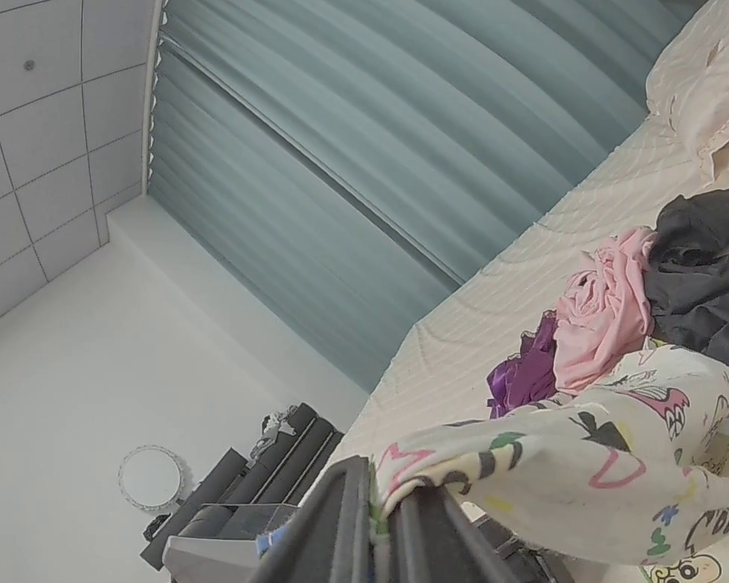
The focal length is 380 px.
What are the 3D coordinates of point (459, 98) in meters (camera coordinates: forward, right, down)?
(1.501, 0.410, -0.822)

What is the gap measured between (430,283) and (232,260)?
179.4 cm

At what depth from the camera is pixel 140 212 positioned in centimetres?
321.8

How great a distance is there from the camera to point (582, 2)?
3.551ft

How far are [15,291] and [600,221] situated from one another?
12.890 feet

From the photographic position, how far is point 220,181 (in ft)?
8.68

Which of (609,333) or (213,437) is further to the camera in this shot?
(213,437)

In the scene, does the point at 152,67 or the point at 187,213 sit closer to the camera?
the point at 152,67

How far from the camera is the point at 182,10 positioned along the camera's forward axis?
1894 millimetres

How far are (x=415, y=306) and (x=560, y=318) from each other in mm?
1826

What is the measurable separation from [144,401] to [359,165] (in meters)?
2.54

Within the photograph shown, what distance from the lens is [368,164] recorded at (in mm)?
1936

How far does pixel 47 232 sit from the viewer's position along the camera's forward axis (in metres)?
2.53

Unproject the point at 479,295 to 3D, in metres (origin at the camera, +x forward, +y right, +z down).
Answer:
(1.373, 0.420, 0.020)

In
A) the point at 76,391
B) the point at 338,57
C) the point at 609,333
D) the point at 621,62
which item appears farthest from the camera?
the point at 76,391

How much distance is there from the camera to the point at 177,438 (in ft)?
9.29

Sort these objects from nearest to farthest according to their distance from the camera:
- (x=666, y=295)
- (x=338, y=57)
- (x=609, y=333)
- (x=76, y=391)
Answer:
(x=666, y=295), (x=609, y=333), (x=338, y=57), (x=76, y=391)

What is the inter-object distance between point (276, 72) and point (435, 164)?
1012 millimetres

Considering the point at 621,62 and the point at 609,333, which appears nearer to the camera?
the point at 609,333

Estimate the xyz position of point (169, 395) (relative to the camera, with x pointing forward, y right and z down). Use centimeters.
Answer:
(295.9, -161.8, 88.1)

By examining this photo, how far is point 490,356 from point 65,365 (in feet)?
10.96

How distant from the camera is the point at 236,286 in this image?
3271 millimetres

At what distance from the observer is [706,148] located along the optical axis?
49.7 cm
